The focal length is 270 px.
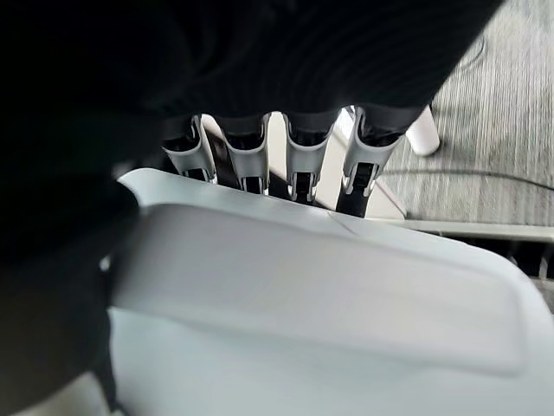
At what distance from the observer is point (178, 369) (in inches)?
3.56

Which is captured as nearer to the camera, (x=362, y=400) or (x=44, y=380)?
(x=44, y=380)

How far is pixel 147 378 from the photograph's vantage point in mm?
92

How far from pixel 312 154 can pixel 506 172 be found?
75.5cm

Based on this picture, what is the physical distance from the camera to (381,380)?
3.52 inches

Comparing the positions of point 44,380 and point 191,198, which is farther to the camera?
point 191,198

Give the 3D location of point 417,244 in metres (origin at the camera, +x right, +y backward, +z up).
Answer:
(0.059, -0.104, -0.009)

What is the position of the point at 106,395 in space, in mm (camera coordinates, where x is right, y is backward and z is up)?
(-52, -90, -57)

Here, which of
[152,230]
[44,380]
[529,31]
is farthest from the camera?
[529,31]

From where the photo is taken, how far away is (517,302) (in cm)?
9.6

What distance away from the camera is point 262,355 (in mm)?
89

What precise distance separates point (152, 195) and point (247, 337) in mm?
60

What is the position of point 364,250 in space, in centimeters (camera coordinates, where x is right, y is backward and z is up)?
(3.6, -9.8, -1.0)

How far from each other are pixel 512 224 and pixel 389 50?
75.0 cm

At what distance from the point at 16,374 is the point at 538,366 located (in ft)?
0.492

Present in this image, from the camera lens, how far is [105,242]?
0.063 m

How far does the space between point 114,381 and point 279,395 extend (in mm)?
54

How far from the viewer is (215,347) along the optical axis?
3.54 inches

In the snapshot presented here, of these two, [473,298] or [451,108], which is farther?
[451,108]

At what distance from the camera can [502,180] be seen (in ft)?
2.062

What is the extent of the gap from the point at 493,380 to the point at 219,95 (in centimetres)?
12.0

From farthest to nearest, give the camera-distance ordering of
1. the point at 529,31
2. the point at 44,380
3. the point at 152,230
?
the point at 529,31 → the point at 152,230 → the point at 44,380

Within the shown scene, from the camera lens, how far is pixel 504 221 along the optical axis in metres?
0.606
